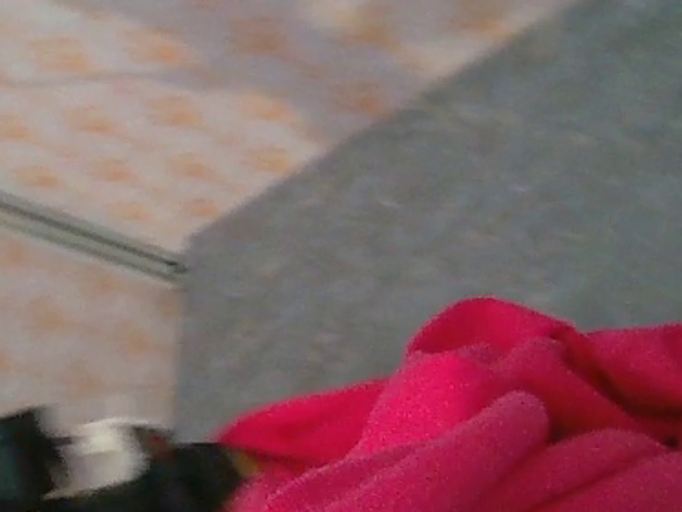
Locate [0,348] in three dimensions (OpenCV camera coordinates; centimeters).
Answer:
(-41.0, 11.1, 82.1)

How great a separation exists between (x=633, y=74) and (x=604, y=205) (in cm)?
9.8

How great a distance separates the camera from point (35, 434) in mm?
437

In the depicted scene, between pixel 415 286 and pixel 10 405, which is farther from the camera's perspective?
pixel 10 405

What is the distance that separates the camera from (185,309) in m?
0.913

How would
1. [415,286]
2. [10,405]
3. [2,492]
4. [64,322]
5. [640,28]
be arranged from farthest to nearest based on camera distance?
[64,322], [10,405], [415,286], [640,28], [2,492]

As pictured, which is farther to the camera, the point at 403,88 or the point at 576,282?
the point at 403,88

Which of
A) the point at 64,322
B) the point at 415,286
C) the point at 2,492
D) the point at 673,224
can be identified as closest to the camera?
the point at 2,492

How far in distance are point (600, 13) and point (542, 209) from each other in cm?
15.6

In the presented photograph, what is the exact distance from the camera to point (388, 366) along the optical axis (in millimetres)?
615

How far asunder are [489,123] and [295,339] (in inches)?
10.94

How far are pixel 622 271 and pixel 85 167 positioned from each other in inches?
23.30

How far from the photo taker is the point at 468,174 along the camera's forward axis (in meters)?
0.617

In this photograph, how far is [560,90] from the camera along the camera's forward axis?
576 millimetres

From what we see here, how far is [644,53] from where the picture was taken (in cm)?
53.1

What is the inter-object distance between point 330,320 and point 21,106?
385mm

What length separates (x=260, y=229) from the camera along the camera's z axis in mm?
835

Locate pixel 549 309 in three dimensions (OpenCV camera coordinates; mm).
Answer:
(146, 39, 520)

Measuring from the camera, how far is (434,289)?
606 mm

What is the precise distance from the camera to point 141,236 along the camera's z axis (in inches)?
37.96

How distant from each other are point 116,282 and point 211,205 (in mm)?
191

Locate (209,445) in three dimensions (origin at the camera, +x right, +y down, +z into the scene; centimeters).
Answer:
(-9.9, 14.2, 52.1)

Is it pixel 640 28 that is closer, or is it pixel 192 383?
pixel 640 28
